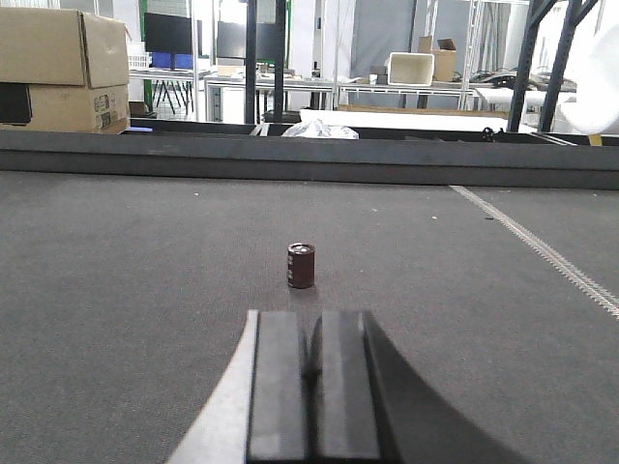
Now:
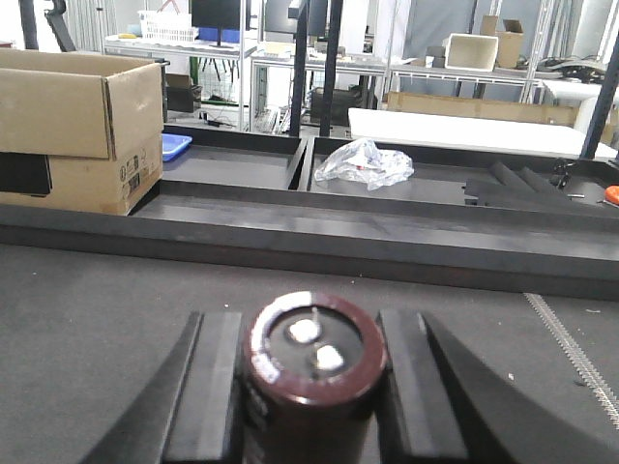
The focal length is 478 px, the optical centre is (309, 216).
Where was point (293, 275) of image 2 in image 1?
[253, 181]
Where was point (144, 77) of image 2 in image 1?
[112, 28]
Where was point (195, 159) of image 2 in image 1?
hidden
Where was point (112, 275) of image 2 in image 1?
[91, 185]
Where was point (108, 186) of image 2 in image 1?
[84, 110]
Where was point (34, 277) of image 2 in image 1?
[20, 188]
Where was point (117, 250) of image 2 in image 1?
[94, 170]
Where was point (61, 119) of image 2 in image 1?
[42, 48]
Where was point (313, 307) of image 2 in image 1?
moved
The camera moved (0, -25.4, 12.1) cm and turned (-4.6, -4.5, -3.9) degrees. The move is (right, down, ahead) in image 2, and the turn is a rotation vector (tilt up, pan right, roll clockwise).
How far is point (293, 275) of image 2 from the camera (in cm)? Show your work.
Match in image 1: (253, 181)
Lens distortion: small
With the camera's turn undone = (253, 181) rotated by (4.6, 4.5, 3.9) degrees = (294, 140)
Shift in y = 140 - 275 = -135 px
Pixels from centre = 140 - 216 = -76 px
Depth = (focal length * move down - pixels from centre * move ahead) / shift = (478 * (-25.4) - (-76) * 12.1) / (-135) = (-12141.2 - (-919.6)) / (-135) = -11221.6 / (-135) = 83.1 cm
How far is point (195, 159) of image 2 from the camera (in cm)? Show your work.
Match in image 1: hidden, so can't triangulate
Depth by eye ~ 169.6 cm
